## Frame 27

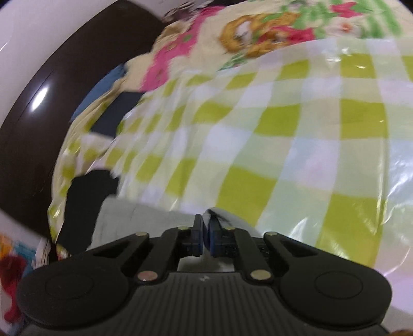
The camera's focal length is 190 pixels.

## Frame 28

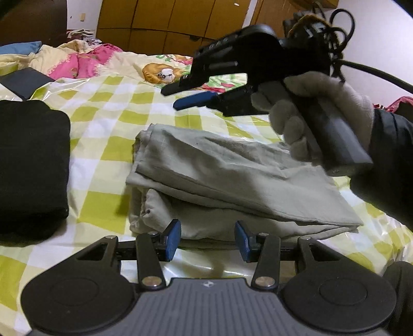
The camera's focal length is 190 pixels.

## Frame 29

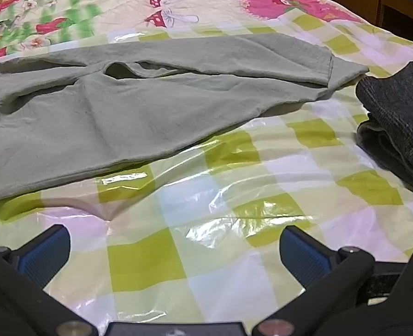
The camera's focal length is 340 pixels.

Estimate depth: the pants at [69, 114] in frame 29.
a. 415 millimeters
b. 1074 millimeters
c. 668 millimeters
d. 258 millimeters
a
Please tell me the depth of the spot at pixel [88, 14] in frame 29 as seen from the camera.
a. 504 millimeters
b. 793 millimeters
b
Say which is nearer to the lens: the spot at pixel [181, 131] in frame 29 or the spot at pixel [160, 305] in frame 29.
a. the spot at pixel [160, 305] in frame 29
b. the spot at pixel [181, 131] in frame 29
a
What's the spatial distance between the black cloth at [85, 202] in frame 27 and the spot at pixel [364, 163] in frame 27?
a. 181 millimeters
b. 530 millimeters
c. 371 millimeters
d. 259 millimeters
b
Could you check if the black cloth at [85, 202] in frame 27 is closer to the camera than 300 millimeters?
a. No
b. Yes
a
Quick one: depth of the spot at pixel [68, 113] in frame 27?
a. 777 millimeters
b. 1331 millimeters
a
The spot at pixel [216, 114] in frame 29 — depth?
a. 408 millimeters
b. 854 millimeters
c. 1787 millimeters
a
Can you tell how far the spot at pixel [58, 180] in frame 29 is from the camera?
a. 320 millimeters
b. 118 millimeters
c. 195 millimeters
a
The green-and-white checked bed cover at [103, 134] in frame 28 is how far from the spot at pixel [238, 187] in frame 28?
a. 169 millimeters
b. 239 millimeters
b
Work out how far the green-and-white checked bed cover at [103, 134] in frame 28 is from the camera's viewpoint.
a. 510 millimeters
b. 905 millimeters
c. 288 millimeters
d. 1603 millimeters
c
